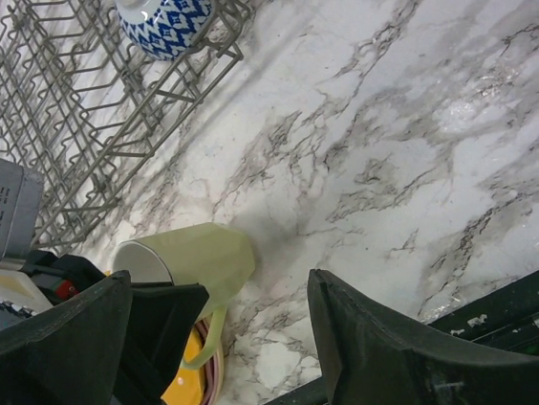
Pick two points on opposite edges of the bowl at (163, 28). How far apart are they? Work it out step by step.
True size ≈ 8.3 cm
Edge pixels: (123, 30), (203, 30)
Size in the image = 203 - 123 = 80 px
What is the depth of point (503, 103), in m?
0.26
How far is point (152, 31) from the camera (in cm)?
36.1
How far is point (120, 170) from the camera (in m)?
0.47
